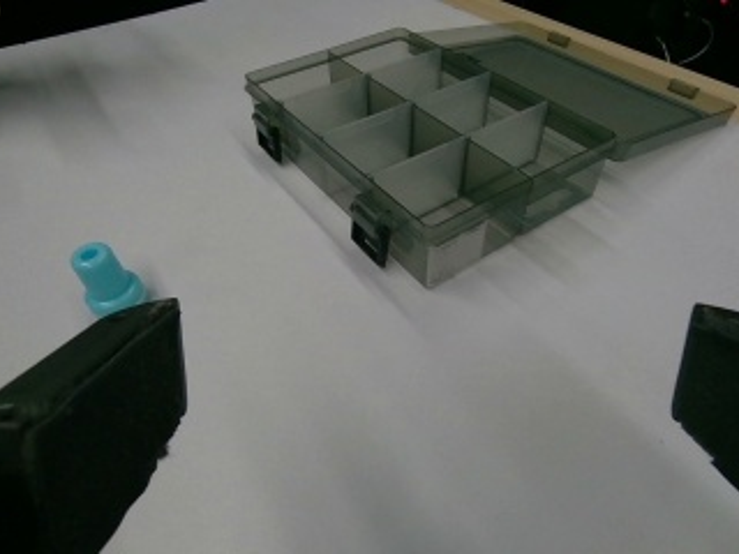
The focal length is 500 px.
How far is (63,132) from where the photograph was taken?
0.377 meters

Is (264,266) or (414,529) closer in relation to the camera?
(414,529)

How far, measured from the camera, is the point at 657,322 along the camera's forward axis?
22.7 cm

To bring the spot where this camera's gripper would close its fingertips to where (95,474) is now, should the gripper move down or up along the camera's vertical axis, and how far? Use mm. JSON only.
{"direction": "down", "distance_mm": 19}

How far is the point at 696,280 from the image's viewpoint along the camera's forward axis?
24.2 cm

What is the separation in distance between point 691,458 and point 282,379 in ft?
0.535

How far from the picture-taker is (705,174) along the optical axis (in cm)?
29.8

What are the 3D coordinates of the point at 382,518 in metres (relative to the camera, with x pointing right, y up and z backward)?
(0.005, -0.085, -0.177)

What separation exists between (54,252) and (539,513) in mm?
280

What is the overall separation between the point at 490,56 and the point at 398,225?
0.242 meters

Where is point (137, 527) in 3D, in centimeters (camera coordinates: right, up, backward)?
(-8.4, -9.0, -18.1)

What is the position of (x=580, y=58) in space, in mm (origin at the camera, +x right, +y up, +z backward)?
(173, 179, -406)

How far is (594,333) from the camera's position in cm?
22.5

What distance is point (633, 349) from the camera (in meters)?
0.218

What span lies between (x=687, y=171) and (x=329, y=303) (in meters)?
0.234

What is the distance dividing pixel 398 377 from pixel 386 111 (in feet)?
0.516

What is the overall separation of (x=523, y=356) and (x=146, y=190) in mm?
251

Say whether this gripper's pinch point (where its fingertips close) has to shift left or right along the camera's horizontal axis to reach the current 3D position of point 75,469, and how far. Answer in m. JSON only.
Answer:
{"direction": "left", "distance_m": 0.046}

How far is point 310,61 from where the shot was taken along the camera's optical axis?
1.146 feet

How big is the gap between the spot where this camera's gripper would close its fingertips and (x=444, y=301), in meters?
0.135

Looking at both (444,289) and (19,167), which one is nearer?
(444,289)

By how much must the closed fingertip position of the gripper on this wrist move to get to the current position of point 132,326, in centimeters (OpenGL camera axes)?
(-4.7, -0.1, 3.6)

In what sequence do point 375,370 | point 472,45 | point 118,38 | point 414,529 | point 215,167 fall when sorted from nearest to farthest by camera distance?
point 414,529 → point 375,370 → point 215,167 → point 472,45 → point 118,38

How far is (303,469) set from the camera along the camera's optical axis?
0.191 m

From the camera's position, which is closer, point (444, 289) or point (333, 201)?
point (444, 289)

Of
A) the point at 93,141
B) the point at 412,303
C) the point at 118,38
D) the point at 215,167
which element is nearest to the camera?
the point at 412,303

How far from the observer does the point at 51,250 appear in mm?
288
